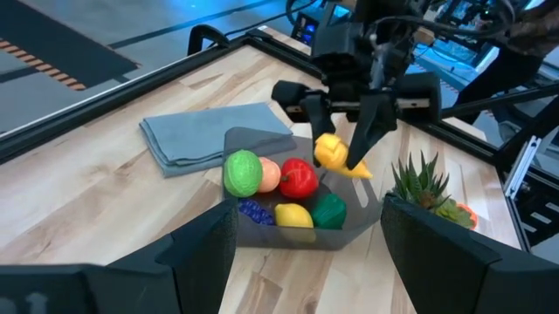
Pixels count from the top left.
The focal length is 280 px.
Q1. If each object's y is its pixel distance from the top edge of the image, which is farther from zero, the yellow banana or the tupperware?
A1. The tupperware

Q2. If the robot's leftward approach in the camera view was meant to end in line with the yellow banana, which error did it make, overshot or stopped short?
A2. Overshot

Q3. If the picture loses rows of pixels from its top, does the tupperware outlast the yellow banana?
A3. Yes

